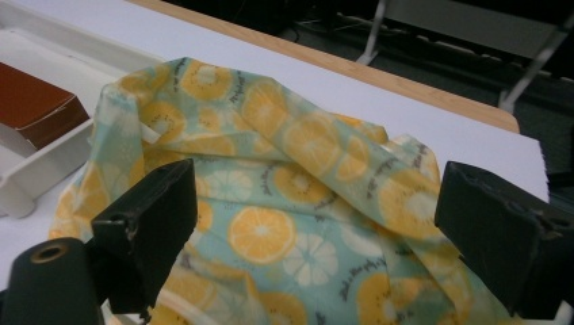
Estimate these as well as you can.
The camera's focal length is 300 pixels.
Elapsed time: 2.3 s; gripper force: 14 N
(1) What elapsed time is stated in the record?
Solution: The stated elapsed time is 2.3 s.
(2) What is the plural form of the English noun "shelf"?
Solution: Shelves
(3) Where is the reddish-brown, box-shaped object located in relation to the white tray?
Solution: The reddish-brown object is inside the white tray.
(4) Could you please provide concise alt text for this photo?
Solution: A crumpled cloth with a citrus print lies on a white tabletop between two dark gripper fingers.
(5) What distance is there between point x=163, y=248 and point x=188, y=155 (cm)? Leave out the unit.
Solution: 19.8
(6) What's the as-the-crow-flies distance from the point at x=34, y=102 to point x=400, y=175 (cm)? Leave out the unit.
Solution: 27.5
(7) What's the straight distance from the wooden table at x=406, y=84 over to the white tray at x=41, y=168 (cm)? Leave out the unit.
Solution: 44.2
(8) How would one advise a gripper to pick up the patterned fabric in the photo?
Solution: Pinch a raised fold gently.
